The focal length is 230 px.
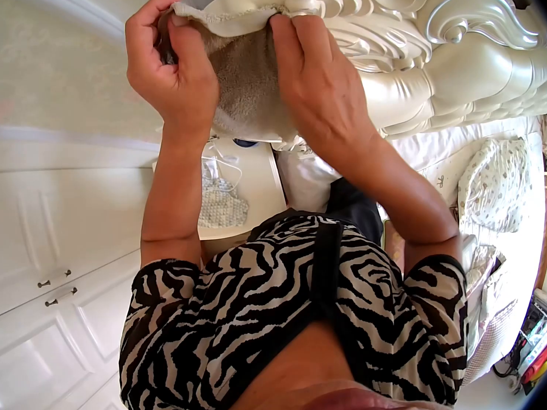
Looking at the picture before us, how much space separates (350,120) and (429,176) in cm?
92.9

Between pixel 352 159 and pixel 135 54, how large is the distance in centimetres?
19.5

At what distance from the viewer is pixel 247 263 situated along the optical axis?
266mm

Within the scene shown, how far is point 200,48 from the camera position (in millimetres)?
129

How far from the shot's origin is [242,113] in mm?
308

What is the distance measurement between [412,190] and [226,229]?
0.76 metres

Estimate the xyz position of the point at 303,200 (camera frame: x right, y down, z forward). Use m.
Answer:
(0.122, -0.016, 0.919)

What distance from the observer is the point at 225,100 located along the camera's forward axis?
263mm

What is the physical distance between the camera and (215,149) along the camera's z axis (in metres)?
0.88

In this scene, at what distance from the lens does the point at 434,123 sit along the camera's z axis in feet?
1.74

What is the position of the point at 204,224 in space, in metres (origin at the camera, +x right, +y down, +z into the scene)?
(-0.281, 0.082, 0.903)

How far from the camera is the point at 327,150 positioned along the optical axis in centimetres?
19.5

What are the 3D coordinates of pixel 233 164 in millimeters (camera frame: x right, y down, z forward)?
(-156, -160, 874)

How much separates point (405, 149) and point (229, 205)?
77.7 centimetres

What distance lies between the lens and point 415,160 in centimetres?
83.5

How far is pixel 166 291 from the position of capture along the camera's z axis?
22.7 cm
